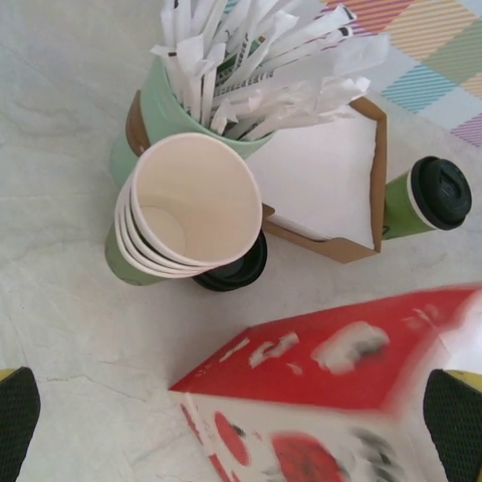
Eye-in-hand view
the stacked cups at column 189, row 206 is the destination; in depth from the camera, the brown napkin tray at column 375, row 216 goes closer
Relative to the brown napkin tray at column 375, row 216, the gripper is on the left.
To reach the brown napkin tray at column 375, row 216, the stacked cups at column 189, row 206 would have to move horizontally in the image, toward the right.
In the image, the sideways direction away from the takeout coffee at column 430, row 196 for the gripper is left.
